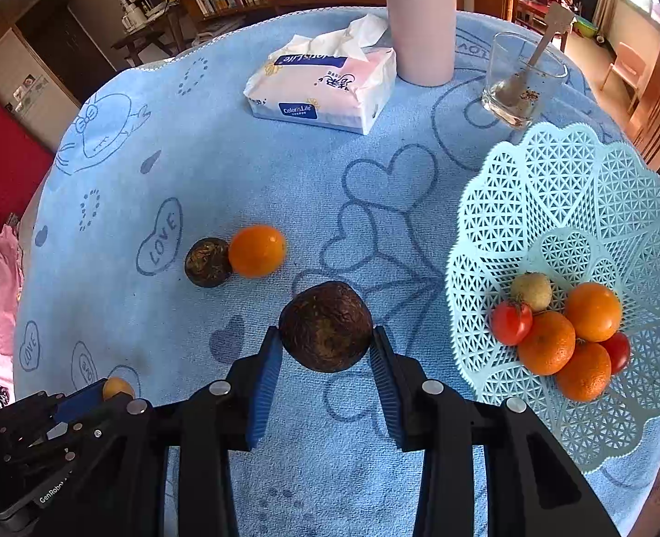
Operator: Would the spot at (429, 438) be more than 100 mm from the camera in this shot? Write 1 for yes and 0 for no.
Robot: 0
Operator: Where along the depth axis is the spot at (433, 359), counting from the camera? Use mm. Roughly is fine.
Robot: 161
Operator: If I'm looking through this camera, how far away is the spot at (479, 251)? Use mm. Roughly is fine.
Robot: 153
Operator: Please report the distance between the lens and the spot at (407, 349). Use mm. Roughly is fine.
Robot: 168
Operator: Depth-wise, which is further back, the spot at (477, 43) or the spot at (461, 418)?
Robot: spot at (477, 43)
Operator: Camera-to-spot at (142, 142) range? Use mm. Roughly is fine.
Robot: 305
